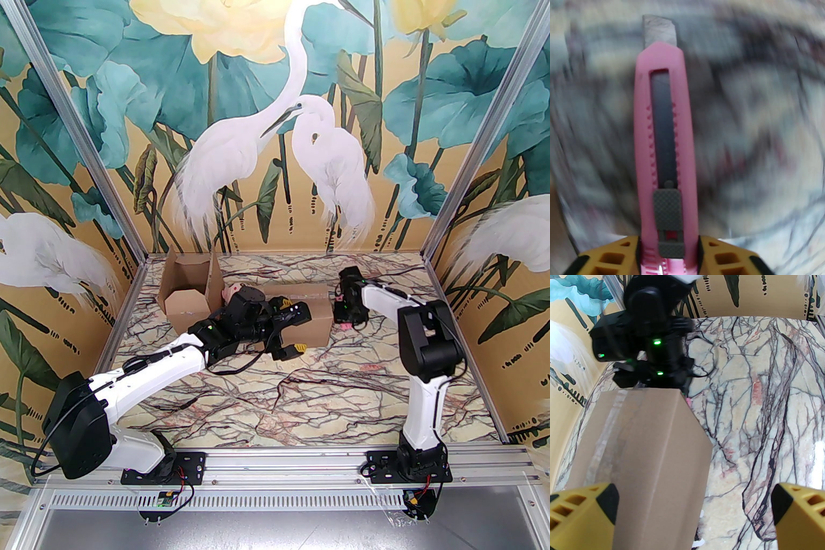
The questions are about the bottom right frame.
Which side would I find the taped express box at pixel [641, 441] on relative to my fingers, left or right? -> That's left.
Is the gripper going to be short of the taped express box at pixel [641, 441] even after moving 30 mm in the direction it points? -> Yes
